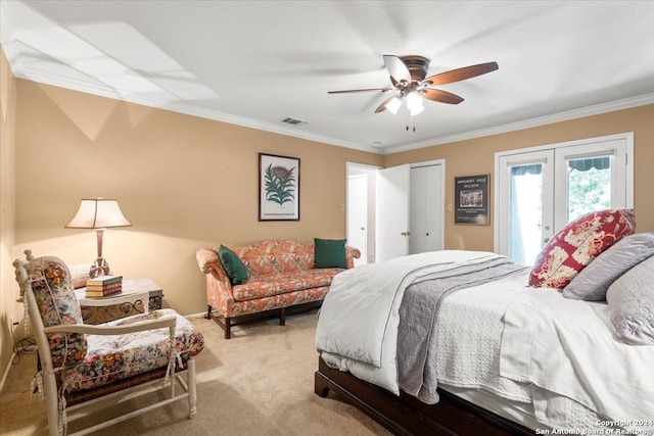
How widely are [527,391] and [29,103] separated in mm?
4264

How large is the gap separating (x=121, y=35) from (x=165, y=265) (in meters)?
2.35

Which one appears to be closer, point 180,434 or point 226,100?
point 180,434

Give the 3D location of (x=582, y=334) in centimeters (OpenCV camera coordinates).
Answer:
(97, 44, 117)

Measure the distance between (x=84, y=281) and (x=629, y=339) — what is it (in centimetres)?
360

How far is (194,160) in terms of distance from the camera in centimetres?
383

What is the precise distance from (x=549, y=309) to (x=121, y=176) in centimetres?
383

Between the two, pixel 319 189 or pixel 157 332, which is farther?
pixel 319 189

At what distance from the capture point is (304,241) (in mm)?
4941

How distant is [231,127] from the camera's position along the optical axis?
4.14 meters

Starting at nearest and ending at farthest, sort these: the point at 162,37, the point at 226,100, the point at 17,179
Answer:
the point at 162,37 → the point at 17,179 → the point at 226,100

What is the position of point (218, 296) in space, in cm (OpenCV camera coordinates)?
(-118, 86, 336)

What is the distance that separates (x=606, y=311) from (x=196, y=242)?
3.79 meters

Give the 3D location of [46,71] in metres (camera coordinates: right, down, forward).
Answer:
(-2.57, -1.34, 2.83)

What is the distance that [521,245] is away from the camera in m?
4.34

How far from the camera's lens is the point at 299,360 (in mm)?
2672

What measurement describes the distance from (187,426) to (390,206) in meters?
4.53

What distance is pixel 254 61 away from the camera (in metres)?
2.64

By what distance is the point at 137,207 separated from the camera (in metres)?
3.41

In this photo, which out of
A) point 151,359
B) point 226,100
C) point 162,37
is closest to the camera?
point 151,359

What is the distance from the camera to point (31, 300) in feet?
4.64

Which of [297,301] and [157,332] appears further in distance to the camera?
[297,301]

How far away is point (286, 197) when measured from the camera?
469 cm
